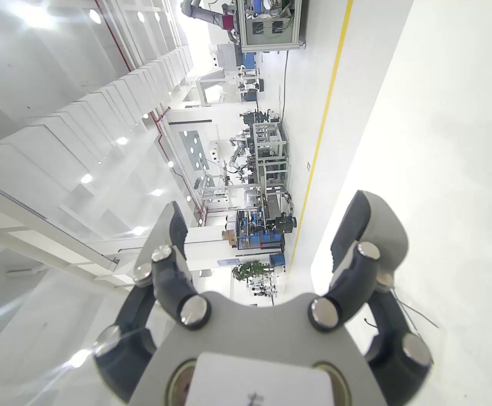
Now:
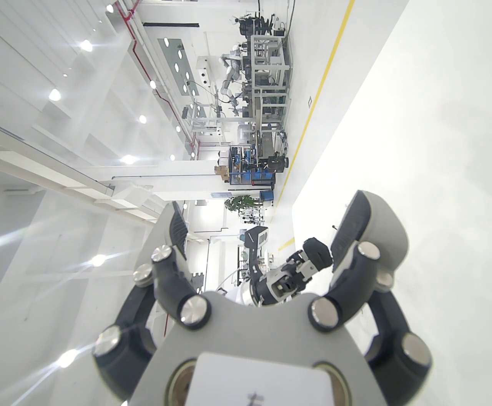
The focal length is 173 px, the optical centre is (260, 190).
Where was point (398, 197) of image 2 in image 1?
[428, 245]
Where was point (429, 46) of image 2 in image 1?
[406, 121]
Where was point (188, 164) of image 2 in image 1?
[196, 231]
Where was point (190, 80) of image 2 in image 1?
[202, 158]
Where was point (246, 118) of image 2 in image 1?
[251, 184]
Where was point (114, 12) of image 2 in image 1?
[148, 118]
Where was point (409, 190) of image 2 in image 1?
[437, 236]
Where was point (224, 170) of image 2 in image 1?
[232, 234]
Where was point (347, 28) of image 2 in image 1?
[328, 113]
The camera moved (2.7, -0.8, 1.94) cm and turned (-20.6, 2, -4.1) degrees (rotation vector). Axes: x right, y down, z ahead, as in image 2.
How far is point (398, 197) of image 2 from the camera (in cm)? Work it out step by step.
In image 1: (428, 245)
Lens distortion: small
With the camera's turn undone = (428, 245) rotated by (20.6, -2, 4.1) degrees = (406, 191)
Shift in x = 406 - 398 = 8 px, too small to triangulate
Estimated depth ≈ 24.3 cm
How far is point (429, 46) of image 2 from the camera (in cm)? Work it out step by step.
In image 1: (406, 121)
Lens distortion: small
With the camera's turn undone = (406, 121) rotated by (20.6, -2, 4.1) degrees = (436, 51)
Shift in x = 436 - 429 = 7 px, too small to triangulate
Estimated depth ≈ 19.8 cm
